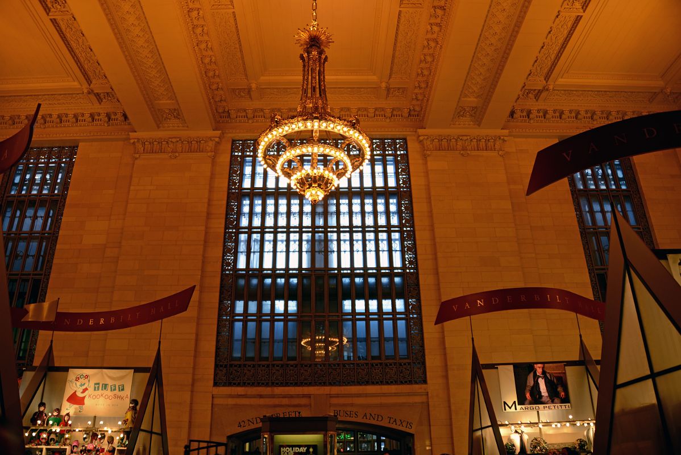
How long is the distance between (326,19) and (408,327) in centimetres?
710

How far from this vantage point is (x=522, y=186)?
42.9 feet

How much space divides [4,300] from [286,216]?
34.4 feet

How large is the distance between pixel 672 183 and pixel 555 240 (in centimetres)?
382

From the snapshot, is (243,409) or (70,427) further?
(243,409)

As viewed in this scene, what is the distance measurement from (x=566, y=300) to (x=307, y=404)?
5.60 meters

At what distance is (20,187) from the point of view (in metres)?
13.1

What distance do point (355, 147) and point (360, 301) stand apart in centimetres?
453

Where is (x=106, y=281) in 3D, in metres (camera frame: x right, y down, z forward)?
(-5.47, 1.27, 11.84)

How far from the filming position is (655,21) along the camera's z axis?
11375 mm

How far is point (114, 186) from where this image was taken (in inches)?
509

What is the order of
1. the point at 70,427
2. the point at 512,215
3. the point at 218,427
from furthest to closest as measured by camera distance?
the point at 512,215 → the point at 218,427 → the point at 70,427

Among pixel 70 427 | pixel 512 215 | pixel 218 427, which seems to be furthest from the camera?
pixel 512 215

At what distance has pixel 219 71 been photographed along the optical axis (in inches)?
478

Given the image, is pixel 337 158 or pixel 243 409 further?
pixel 243 409

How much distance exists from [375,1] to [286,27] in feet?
6.79

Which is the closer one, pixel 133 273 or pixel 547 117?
pixel 133 273

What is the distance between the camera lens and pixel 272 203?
42.6ft

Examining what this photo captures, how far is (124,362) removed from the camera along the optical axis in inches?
428

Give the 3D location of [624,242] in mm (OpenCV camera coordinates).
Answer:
(2227, 114, 3977)

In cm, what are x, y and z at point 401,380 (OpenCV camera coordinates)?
(133, 333, 1103)

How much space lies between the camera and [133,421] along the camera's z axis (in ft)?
25.8

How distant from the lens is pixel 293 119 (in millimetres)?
7746
